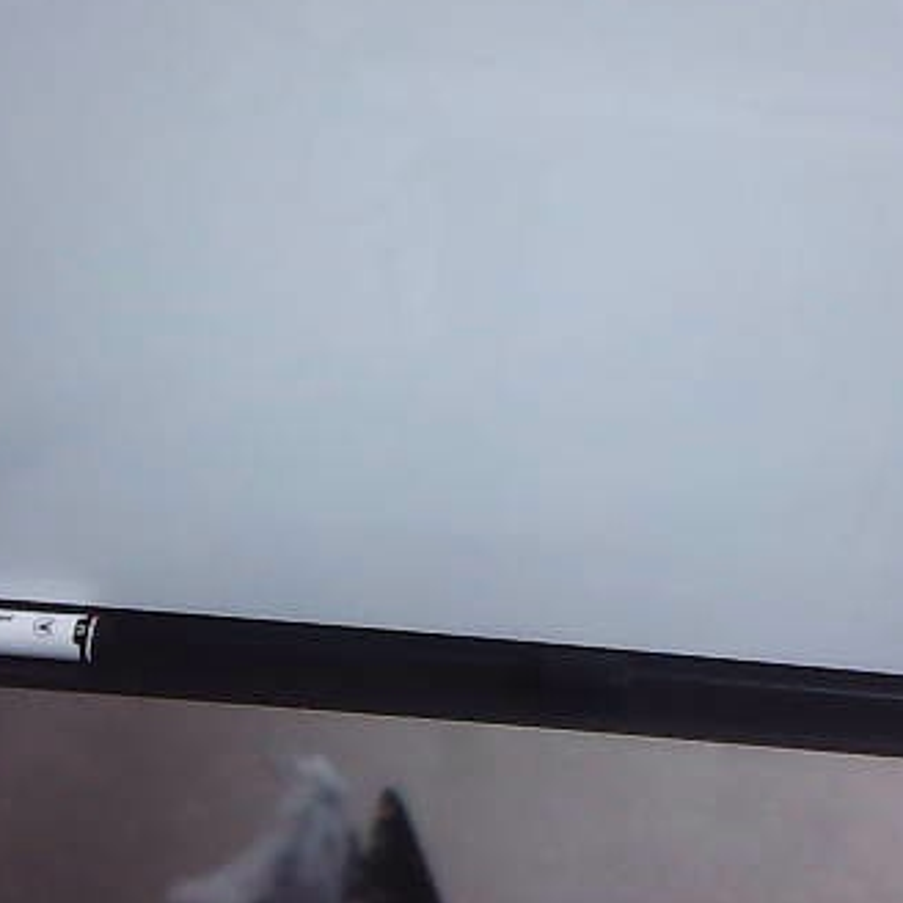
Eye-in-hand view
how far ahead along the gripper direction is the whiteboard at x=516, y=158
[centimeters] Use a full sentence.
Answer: In the pointing direction, the distance still to close between the jaws and the whiteboard at x=516, y=158 is 30 cm.
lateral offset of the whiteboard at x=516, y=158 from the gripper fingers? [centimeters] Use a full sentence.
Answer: Lining my fingers up with the whiteboard at x=516, y=158 takes a sideways move of 2 cm to the right.
